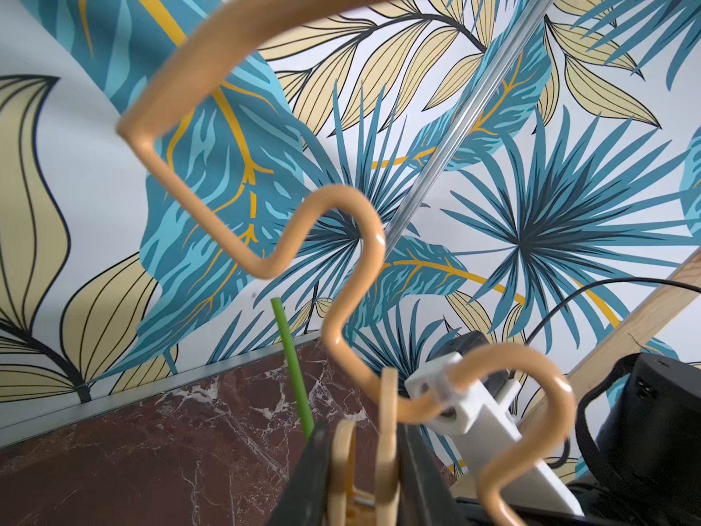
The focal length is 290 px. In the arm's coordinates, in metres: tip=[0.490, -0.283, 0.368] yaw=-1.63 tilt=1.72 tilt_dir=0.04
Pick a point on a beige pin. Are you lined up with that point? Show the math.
Beige pin: at (387, 410)
Going straight down, the gripper lands at: (363, 428)
Offset right in the picture ≈ 0.000 m
Offset up in the picture ≈ -0.004 m
Picture right, in the arm's axes = (cos(yaw), sin(yaw)) = (cos(-1.63), sin(-1.63)) = (-0.059, -0.998)
Picture up, in the arm's axes = (-sin(yaw), cos(yaw)) = (0.998, -0.059)
Move = offset right * picture right + offset up * picture up = 0.000 * (-0.059, -0.998) + (-0.004) * (0.998, -0.059) = (-0.004, 0.000) m
Target = tip + move = (0.490, -0.283) + (-0.004, 0.000) = (0.486, -0.283) m
Length of the move = sqrt((-0.004)^2 + 0.000^2) = 0.004 m
Lined up (within 0.02 m)? 0.004 < 0.02, so yes
